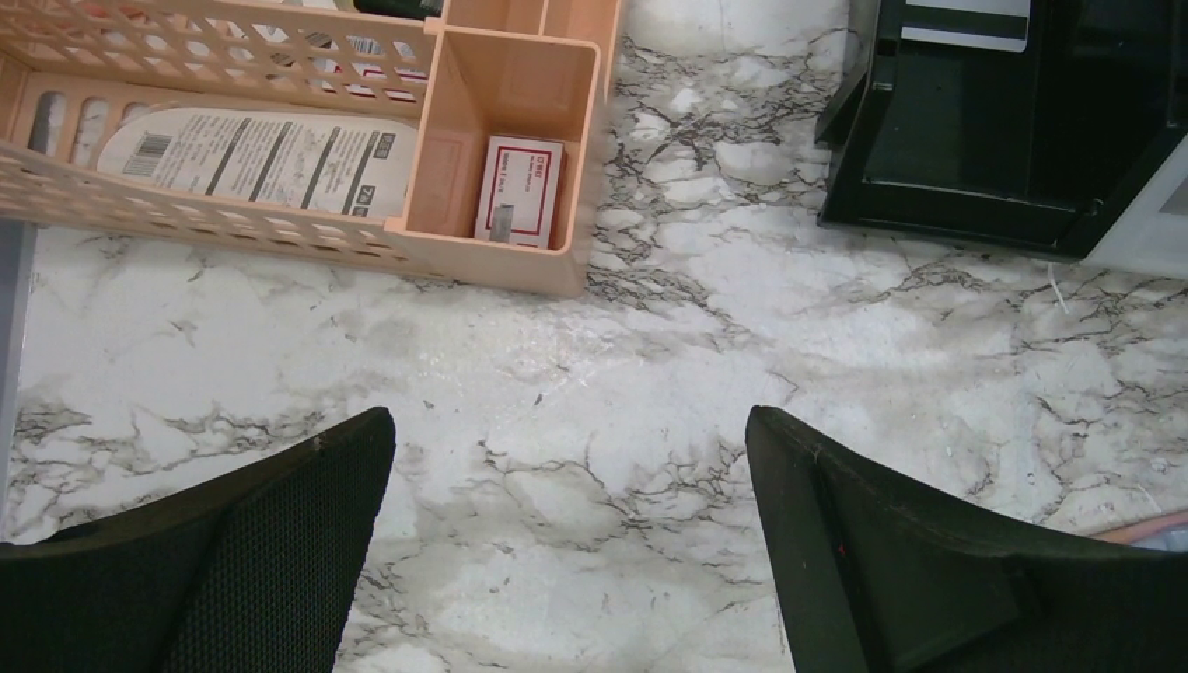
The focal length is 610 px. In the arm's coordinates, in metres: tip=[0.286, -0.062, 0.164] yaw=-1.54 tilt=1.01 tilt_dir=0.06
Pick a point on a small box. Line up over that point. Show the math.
Small box: at (521, 175)
Where the gripper would land: (595, 423)
Offset right in the picture ≈ -0.035 m
Offset up in the picture ≈ 0.120 m
Picture right, in the arm's axes = (cos(yaw), sin(yaw)) = (cos(-1.54), sin(-1.54)) = (0.031, -1.000)
Picture up, in the arm's axes = (-sin(yaw), cos(yaw)) = (1.000, 0.031)
Move = offset right × picture right + offset up × picture up = -0.035 × (0.031, -1.000) + 0.120 × (1.000, 0.031) = (0.119, 0.039) m
New position = tip + move = (0.286, -0.062) + (0.119, 0.039) = (0.405, -0.023) m
Length of the move = √(0.119² + 0.039²) = 0.125 m
Lined up already (within 0.02 m)? 0.125 ≥ 0.02, so no
